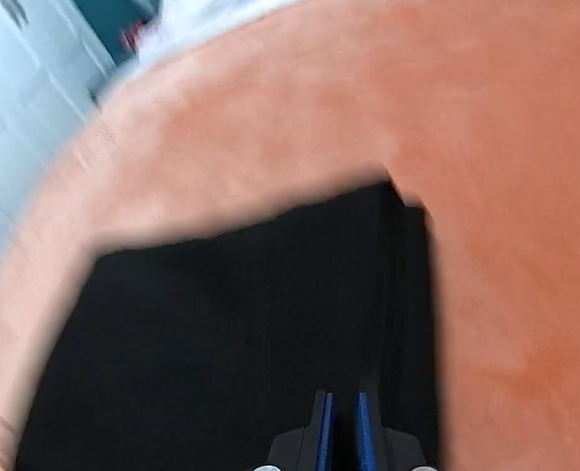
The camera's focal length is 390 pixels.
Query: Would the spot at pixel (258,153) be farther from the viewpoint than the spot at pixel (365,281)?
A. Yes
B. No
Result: A
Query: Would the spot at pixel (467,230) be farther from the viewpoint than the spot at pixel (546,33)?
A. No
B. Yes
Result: A
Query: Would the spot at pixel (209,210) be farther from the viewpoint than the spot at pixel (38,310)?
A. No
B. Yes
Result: A
